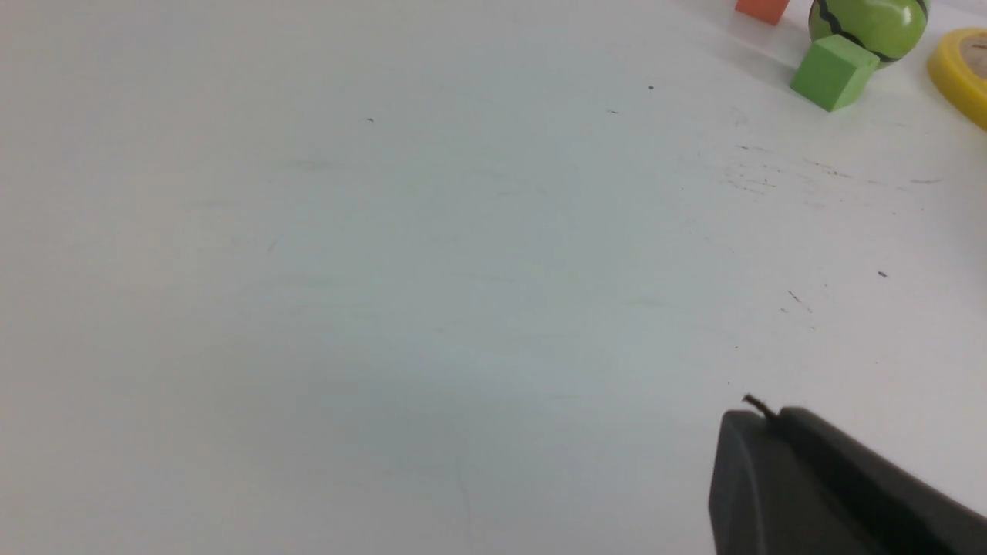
For my lab report, what is the width of the green cube? Answer: Around 46 mm
Need depth of the green cube from the camera. Answer: Around 453 mm
